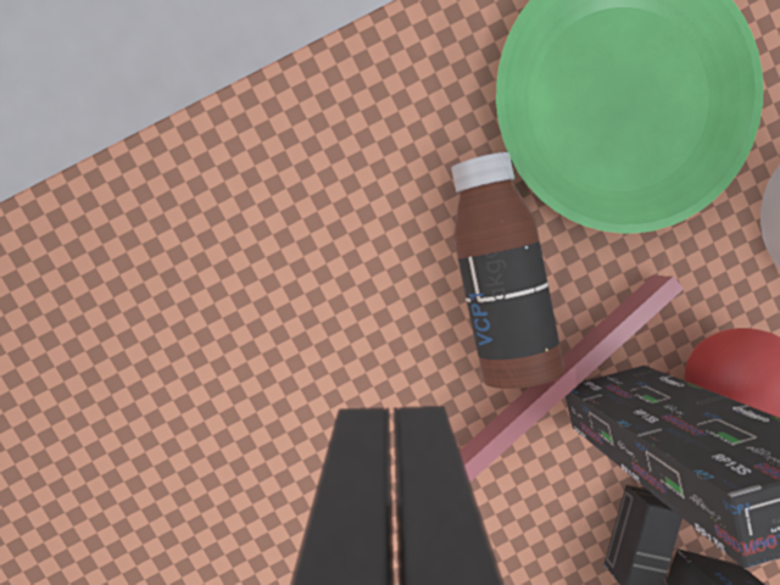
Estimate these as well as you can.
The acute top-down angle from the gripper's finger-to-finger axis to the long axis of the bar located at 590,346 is 41°.
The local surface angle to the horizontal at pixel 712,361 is 77°.
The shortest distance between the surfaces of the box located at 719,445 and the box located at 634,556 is 42 millimeters.
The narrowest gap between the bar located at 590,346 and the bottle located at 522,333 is 6 millimeters.
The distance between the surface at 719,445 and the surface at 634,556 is 124 millimeters.
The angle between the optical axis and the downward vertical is 5°.
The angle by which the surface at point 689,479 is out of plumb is 0°.
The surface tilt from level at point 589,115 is 0°.
